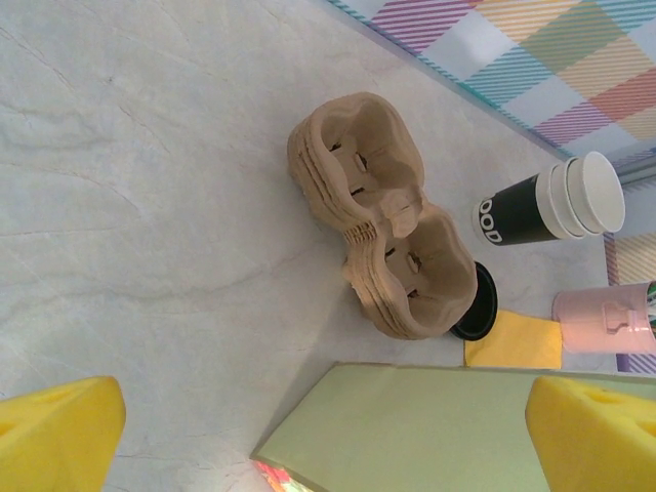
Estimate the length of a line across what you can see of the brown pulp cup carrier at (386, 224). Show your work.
Physical span ≈ 20.9 cm
Edges: (324, 105), (443, 332)
Span in pixels = √((443 − 324)² + (332 − 105)²) = 256 px
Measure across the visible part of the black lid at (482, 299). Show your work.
Physical span ≈ 8.1 cm
Edges: (467, 340), (491, 276)
Span in pixels = √((491 − 467)² + (340 − 276)²) = 68 px
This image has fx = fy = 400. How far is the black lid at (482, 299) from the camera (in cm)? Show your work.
Depth = focal length × physical span ÷ span in pixels = 400 × 8.1 ÷ 68 = 47.6 cm
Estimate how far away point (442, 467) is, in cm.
19.1
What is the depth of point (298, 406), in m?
0.334
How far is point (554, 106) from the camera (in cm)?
62.5
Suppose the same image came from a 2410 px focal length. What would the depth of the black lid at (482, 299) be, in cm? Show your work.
Depth = focal length × physical span ÷ span in pixels = 2410 × 8.1 ÷ 68 = 287.1 cm
